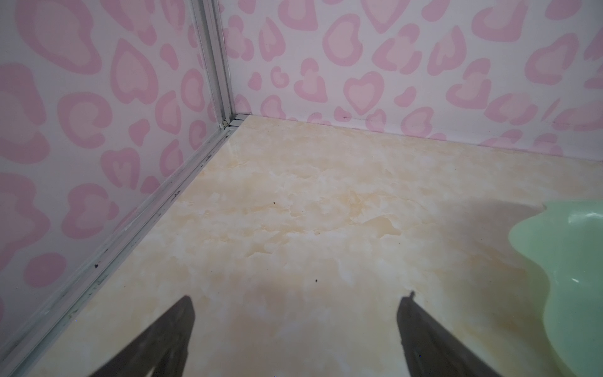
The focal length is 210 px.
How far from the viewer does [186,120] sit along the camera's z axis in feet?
1.298

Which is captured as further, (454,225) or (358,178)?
(358,178)

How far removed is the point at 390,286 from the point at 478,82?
14.53 inches

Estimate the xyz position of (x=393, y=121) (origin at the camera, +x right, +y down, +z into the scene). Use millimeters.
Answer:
(201, -126, 426)

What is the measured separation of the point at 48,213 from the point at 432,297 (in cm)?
39.6

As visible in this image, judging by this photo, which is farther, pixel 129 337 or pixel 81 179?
pixel 81 179

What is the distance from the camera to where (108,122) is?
0.875 ft

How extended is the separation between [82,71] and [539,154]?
0.671 meters

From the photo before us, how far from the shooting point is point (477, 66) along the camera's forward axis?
0.343m

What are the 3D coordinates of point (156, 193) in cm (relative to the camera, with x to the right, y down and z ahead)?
(-22.9, 0.7, 35.2)

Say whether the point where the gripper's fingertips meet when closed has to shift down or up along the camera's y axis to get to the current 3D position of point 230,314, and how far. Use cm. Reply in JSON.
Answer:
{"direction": "down", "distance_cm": 5.2}

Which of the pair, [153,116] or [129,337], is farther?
[153,116]

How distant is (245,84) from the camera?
17.96 inches

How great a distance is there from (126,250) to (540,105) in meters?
0.661

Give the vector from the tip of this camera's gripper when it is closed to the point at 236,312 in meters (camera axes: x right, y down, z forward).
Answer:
(-0.050, 0.051, 0.092)

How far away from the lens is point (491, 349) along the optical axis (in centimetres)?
16.7

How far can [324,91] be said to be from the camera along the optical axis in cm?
42.4

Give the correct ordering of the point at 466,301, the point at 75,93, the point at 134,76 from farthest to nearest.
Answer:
the point at 134,76, the point at 75,93, the point at 466,301

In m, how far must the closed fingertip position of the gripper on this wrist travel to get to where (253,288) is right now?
0.119

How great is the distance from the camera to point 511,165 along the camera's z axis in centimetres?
33.8

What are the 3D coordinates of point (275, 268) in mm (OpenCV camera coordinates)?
(-19, 76, 215)

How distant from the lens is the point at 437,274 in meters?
0.210

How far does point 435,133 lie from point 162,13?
19.99 inches

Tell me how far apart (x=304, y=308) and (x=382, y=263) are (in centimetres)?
9.2

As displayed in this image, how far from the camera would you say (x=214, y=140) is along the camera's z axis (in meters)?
0.419

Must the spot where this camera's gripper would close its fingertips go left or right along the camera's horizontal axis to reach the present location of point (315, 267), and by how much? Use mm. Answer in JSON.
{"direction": "right", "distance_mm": 22}

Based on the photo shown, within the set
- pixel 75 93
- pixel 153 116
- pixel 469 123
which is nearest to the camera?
pixel 75 93
